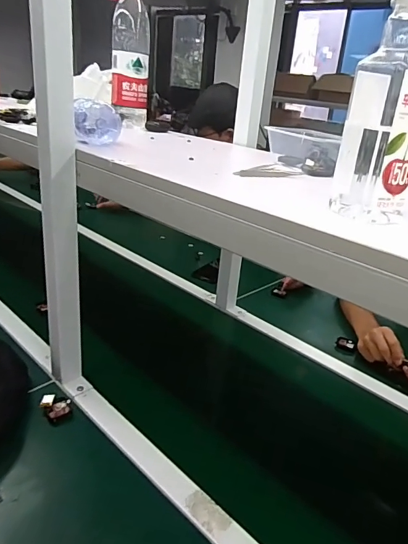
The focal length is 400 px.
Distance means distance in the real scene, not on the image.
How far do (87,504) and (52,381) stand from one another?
276 millimetres

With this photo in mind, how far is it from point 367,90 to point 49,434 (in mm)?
660

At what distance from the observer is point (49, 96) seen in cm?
56.6

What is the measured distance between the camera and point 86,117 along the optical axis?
64.9 centimetres

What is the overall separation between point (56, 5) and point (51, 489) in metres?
0.653

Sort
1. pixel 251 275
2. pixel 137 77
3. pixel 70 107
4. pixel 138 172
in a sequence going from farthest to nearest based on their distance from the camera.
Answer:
pixel 251 275, pixel 137 77, pixel 70 107, pixel 138 172

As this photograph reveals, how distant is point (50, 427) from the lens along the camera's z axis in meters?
0.678

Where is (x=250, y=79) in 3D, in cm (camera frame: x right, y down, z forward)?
(10.2, -41.7, 84.4)

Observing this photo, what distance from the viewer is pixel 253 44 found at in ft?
2.680

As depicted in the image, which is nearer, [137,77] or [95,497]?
[95,497]

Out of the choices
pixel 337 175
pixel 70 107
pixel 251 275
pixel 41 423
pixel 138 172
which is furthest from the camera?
pixel 251 275

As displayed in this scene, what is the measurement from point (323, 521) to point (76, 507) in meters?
0.337

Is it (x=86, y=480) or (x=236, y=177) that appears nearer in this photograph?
(x=236, y=177)

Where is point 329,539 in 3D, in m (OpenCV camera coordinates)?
(0.171, 0.361, 0.559)

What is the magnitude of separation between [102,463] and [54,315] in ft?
0.832

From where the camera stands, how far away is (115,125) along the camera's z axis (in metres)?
0.661

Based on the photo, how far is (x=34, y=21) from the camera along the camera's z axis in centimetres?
53.7

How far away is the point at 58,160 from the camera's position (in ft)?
1.990

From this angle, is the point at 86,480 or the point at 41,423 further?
the point at 41,423

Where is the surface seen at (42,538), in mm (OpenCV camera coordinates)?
(-197, 326, 531)

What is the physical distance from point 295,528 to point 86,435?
343mm

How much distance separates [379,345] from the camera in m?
0.855

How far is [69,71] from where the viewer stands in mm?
564
